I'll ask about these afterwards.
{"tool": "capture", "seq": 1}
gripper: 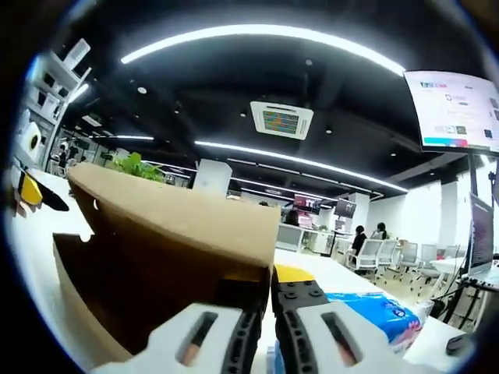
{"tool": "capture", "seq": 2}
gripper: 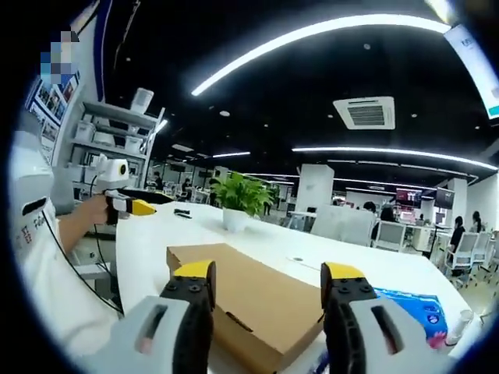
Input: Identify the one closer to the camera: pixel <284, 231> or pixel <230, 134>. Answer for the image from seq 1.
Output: pixel <284, 231>
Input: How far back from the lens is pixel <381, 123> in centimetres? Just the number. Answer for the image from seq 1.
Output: 211
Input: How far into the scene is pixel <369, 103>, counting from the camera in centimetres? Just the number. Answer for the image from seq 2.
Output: 176
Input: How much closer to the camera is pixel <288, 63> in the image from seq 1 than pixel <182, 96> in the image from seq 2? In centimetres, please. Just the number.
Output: 110
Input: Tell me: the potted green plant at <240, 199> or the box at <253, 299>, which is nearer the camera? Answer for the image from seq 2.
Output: box
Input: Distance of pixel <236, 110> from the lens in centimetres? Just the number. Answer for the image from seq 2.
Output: 317
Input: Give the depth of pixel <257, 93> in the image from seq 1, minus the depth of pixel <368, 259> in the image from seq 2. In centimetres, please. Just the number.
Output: 163
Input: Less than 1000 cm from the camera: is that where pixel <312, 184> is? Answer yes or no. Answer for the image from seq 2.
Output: yes
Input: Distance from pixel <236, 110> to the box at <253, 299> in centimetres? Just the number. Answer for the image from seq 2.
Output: 355
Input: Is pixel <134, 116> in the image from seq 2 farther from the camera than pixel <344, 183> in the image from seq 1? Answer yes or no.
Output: no
